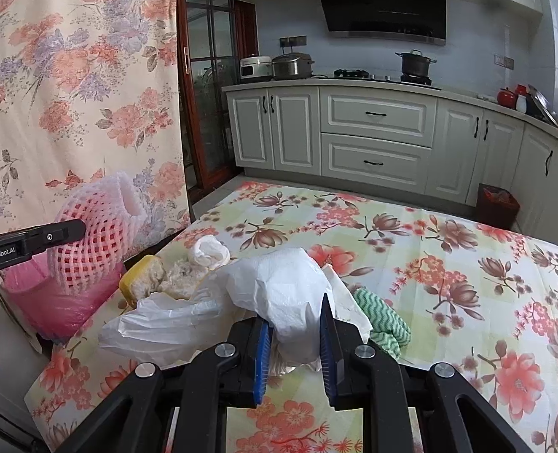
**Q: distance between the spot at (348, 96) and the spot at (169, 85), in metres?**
1.17 meters.

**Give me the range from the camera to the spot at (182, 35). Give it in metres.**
1.40 meters.

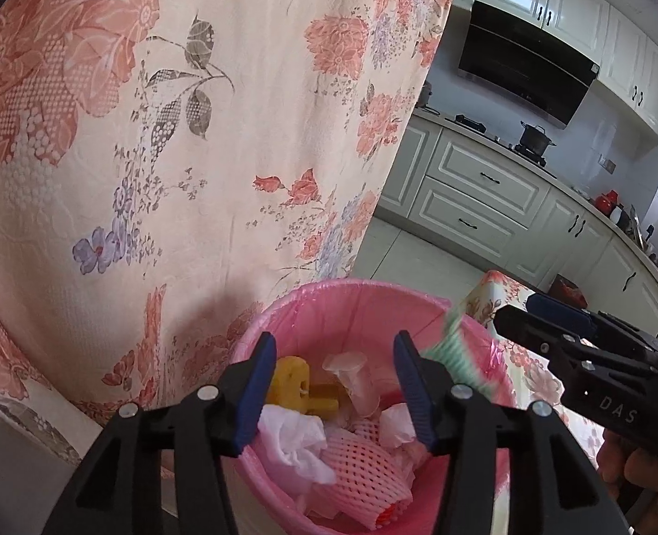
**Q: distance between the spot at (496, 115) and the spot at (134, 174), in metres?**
2.22 meters.

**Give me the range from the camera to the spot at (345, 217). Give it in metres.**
0.49 meters.

